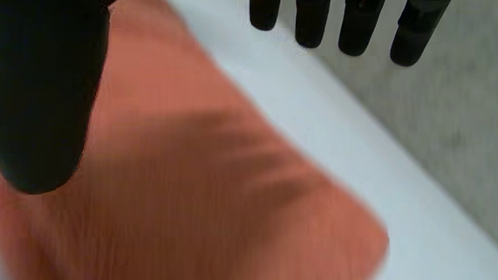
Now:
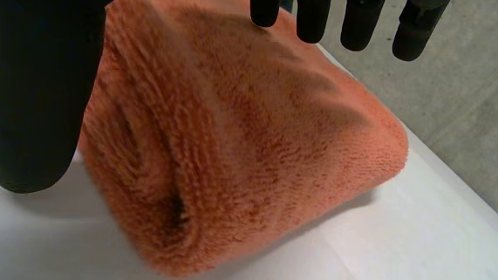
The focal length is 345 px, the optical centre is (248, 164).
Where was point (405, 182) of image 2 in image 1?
[287, 117]
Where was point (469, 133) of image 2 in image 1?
[380, 75]
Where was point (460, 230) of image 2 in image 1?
[337, 158]
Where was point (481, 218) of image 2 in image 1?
[375, 151]
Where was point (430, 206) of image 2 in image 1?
[309, 138]
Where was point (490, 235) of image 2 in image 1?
[377, 164]
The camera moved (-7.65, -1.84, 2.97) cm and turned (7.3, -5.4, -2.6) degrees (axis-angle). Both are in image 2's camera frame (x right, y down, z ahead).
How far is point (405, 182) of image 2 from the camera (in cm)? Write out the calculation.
Same point in image 1: (287, 117)
Lens distortion: small
With the camera's turn undone = (287, 117) rotated by (-7.3, 5.4, 2.6) degrees = (321, 163)
Disparity in x = 321 - 405 = -84 px
Pixels from centre = 321 - 248 = 73 px
Depth = (focal length · move right - pixels from centre · move ahead) / disparity = (345 · (-7.65) - 73 · 2.97) / (-84) = (-2639.25 - 216.81) / (-84) = -2856.06 / (-84) = 34.0 cm
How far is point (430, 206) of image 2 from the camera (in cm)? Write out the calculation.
Same point in image 1: (309, 138)
Lens distortion: small
With the camera's turn undone = (309, 138) rotated by (-7.3, 5.4, 2.6) degrees = (343, 186)
Disparity in x = 343 - 430 = -87 px
Pixels from centre = 343 - 248 = 95 px
Depth = (focal length · move right - pixels from centre · move ahead) / disparity = (345 · (-7.65) - 95 · 2.97) / (-87) = (-2639.25 - 282.15) / (-87) = -2921.4 / (-87) = 33.6 cm
